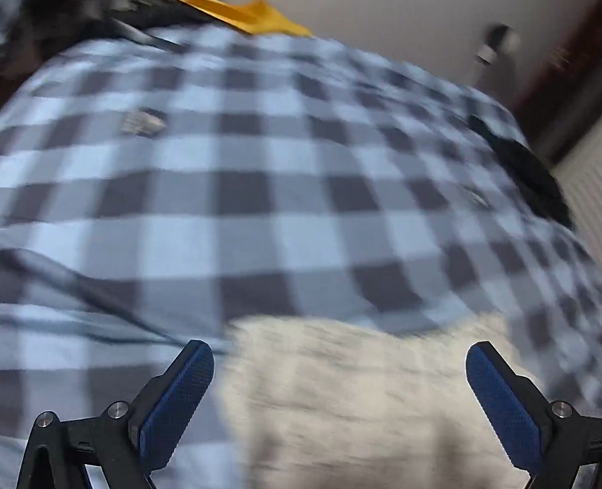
Q: How far away from the viewer does the blue-and-grey checked bedcover at [255, 186] sit in meters? Return JSON.
A: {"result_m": 0.403}
Q: How far away from the viewer does the point at [448, 271] sit in meters? Return JSON.
A: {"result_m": 0.407}
Q: How far away from the viewer does the point at [491, 33] sit in meters? Return JSON.
A: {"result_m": 1.504}
Q: How far away from the viewer does the yellow cloth at [246, 12] sit in meters? Return JSON.
A: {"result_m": 0.629}
